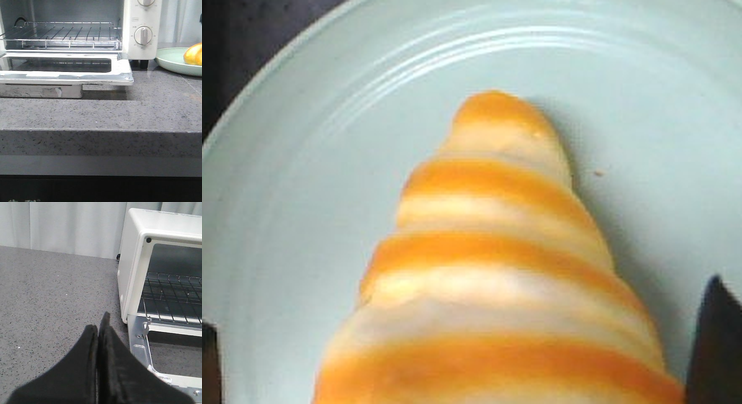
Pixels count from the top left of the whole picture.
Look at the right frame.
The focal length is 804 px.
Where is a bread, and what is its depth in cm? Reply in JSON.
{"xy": [497, 355], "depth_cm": 15.5}
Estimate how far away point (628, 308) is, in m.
0.172
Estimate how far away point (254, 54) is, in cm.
29.8
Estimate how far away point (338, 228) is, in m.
0.248
